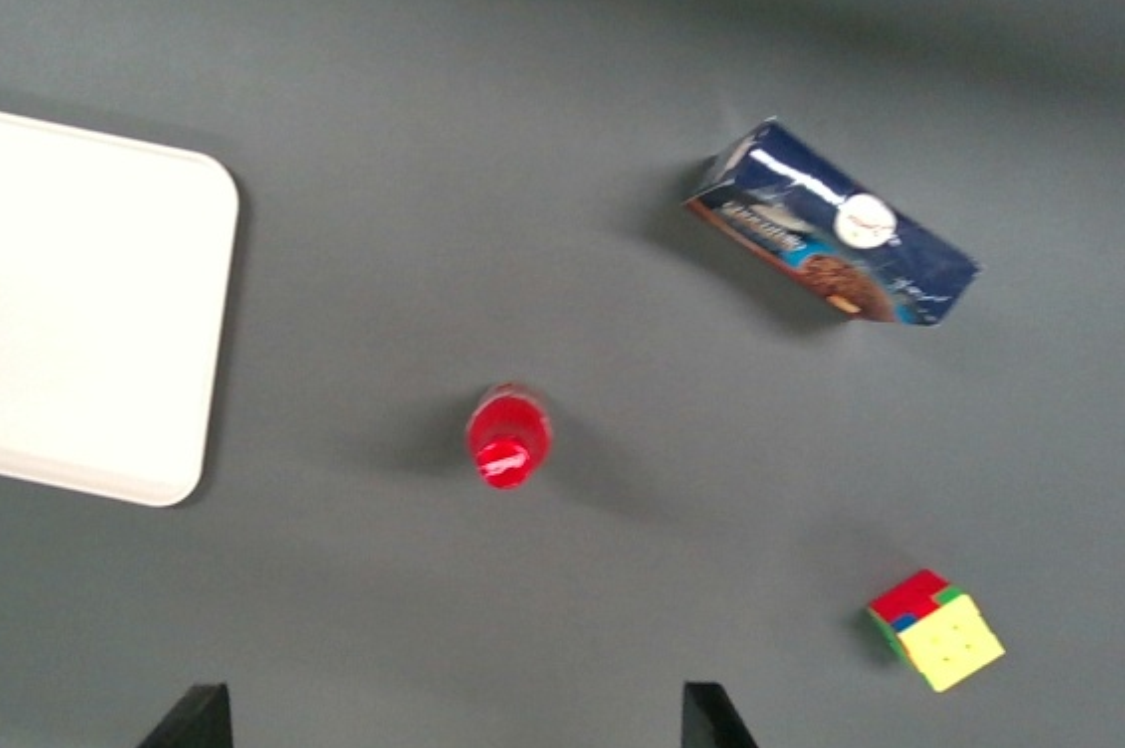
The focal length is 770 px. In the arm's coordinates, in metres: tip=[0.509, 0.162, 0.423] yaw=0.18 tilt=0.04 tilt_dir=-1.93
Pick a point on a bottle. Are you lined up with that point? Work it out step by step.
Bottle: pixel (508, 432)
Going straight down, the gripper lands at: (490, 459)
Error right in the image ≈ 0.009 m
Error up in the image ≈ 0.011 m
Image right, in the arm's axes = (cos(yaw), sin(yaw)) = (cos(0.18), sin(0.18)) = (0.984, 0.179)
Image up, in the arm's axes = (-sin(yaw), cos(yaw)) = (-0.179, 0.984)
Move = error right · image right + error up · image up = 0.009 · (0.984, 0.179) + 0.011 · (-0.179, 0.984) = (0.007, 0.012) m
Target = tip + move = (0.509, 0.162) + (0.007, 0.012) = (0.516, 0.174) m
Length of the move = √(0.007² + 0.012²) = 0.014 m
Lined up (within 0.02 m)? 0.014 < 0.02, so yes
